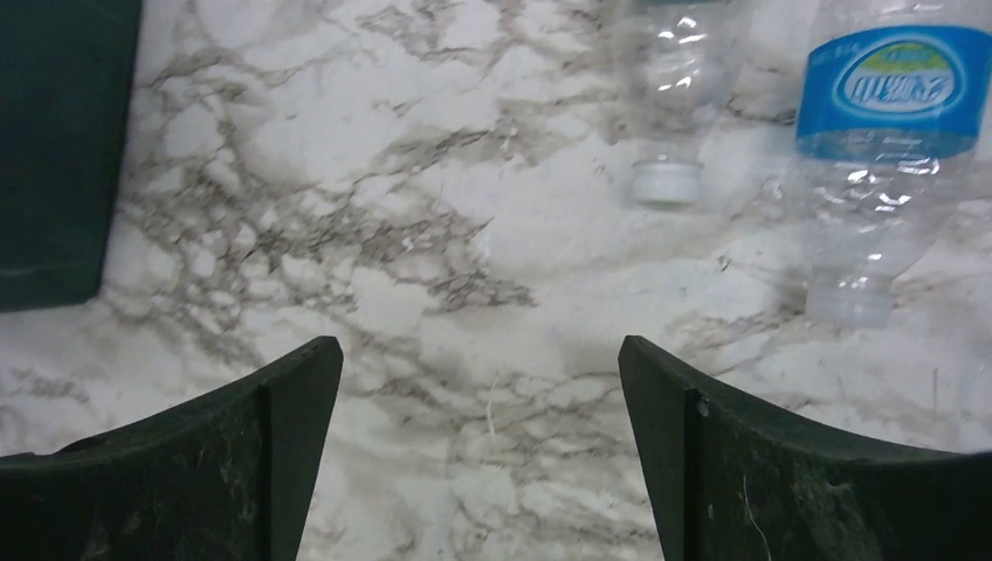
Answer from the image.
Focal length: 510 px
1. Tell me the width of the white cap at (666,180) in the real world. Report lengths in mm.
Around 20 mm.
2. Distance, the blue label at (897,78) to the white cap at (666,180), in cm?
Around 9.3 cm.
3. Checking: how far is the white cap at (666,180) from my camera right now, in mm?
Around 243 mm.
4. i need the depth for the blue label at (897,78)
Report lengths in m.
Around 0.190 m.
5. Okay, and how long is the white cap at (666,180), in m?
Around 0.031 m.
